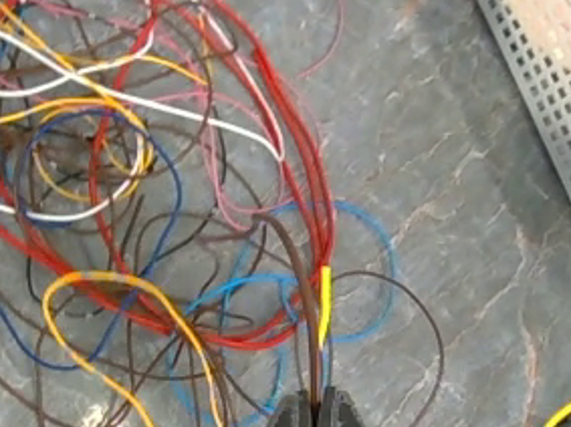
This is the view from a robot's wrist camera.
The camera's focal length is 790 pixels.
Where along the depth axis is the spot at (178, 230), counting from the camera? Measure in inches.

Roughly 16.1 in.

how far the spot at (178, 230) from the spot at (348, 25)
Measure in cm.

Roughly 17.5 cm.

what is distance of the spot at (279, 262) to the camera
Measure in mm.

Roughly 428 mm.

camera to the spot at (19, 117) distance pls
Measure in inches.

Roughly 15.1 in.

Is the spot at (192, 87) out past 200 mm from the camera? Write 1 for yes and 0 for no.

1

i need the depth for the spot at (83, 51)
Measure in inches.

Roughly 16.2 in.

